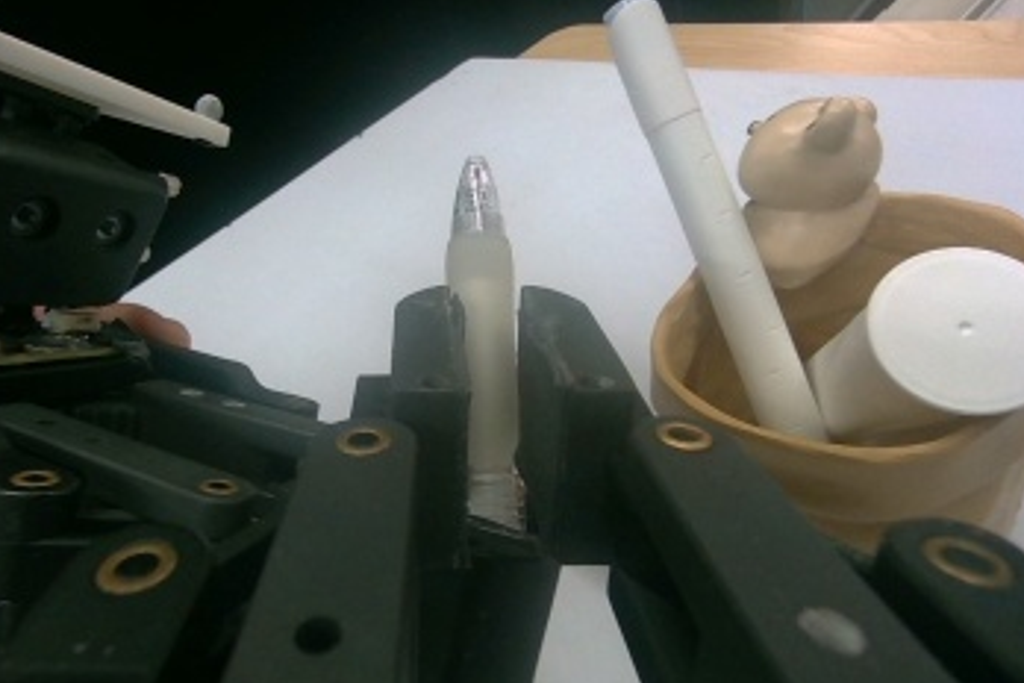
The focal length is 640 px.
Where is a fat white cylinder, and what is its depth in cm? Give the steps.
Pixel: (960, 340)
Edges: (922, 254), (950, 419)
Size in the image = √((950 − 922)² + (419 − 254)²) = 167 px
Actual size ≈ 2.6 cm
Distance from the camera = focal length × actual size ÷ size in the image = 640 × 2.6 ÷ 167 = 10.0 cm
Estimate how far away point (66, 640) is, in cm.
4.5
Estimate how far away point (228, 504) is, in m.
0.083
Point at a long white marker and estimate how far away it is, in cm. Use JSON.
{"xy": [701, 216], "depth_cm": 13.6}
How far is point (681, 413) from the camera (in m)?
0.126
